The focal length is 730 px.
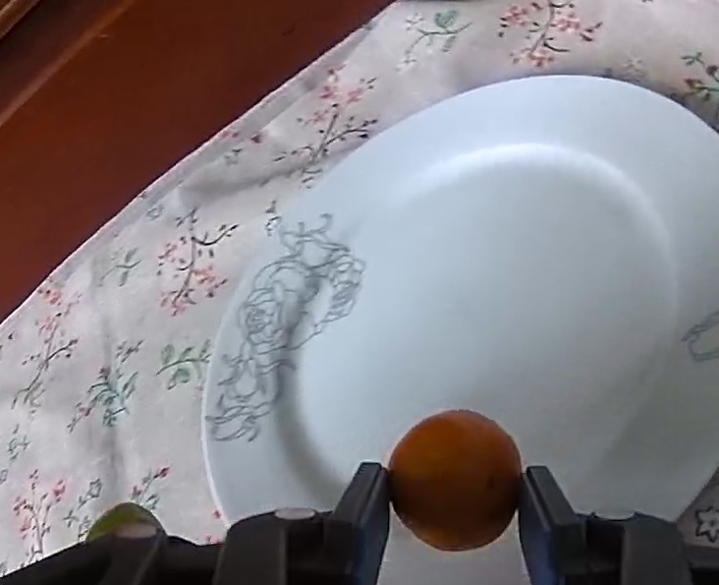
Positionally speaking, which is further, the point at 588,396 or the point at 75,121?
the point at 75,121

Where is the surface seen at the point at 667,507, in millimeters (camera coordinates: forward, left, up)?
(163, -75, -53)

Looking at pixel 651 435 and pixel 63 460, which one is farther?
pixel 63 460

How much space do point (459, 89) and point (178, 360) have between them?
17.5 centimetres

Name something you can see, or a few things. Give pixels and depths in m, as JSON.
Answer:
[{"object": "orange", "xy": [456, 481], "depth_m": 0.136}]

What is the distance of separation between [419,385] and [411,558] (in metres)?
0.060

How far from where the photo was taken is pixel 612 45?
27.7 cm

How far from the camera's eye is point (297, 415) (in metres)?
0.260

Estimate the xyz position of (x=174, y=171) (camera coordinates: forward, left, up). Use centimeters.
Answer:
(39.7, 10.4, 6.7)

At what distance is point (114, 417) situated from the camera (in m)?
0.334

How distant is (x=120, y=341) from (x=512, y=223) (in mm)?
214

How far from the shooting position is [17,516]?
0.346m

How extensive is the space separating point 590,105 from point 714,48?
0.175 feet

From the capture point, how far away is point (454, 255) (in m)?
0.261

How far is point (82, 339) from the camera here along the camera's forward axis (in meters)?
0.386

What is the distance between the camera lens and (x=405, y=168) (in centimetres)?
29.4

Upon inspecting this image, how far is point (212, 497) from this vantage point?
0.885 ft

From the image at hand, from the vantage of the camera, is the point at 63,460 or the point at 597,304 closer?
the point at 597,304
